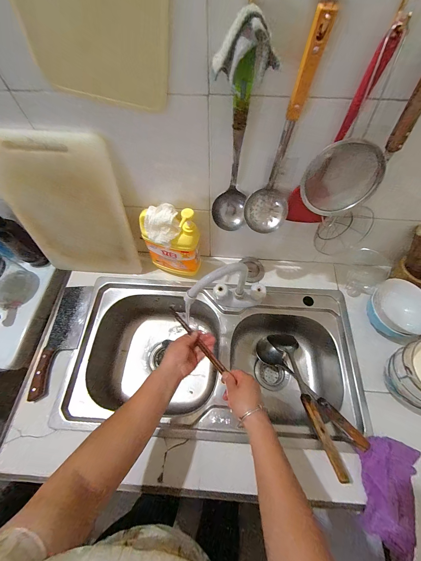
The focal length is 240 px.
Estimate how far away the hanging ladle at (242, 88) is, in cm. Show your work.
Opposite edges: (247, 52), (227, 231)
Real size: about 33.5 cm
Size in pixels = sqrt((247 - 227)^2 + (231 - 52)^2) = 180 px
Distance = focal length * real size / size in pixels = 240 * 33.5 / 180 = 44.7 cm
